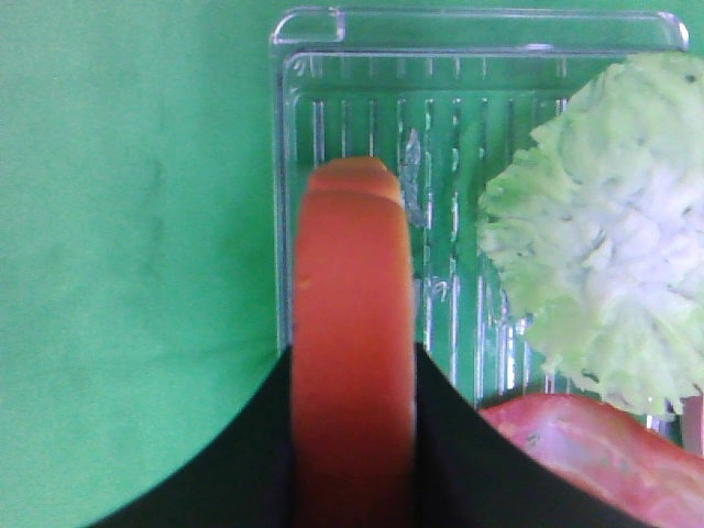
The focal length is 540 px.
> Quick one: depth of pixel (485,92)? Use cm. Format: JSON
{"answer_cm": 21.5}
> Report the depth value at pixel (669,117). Use cm. Format: JSON
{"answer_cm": 17.1}
> Between pixel (403,286) and pixel (477,78), which is further from where the shot was taken? Format: JSON
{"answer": "pixel (477,78)"}
> What's the depth to pixel (112,103)? Use cm. Format: JSON
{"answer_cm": 19.6}
> Find the depth of pixel (421,242). Use cm. Format: JSON
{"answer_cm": 22.0}
